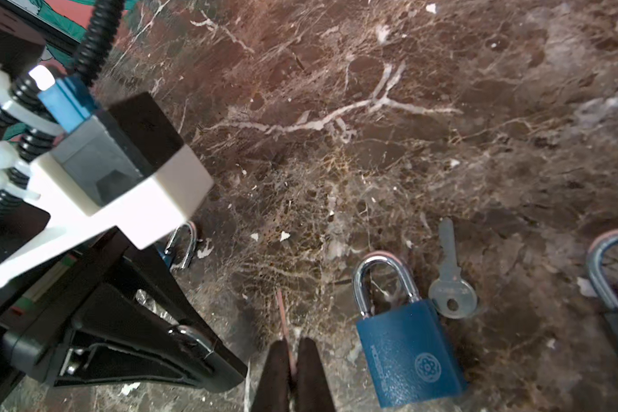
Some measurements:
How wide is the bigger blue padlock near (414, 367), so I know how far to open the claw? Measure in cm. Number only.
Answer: 3.7
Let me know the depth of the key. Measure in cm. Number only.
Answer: 13.6
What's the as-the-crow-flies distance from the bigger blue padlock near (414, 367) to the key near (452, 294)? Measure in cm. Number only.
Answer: 3.5
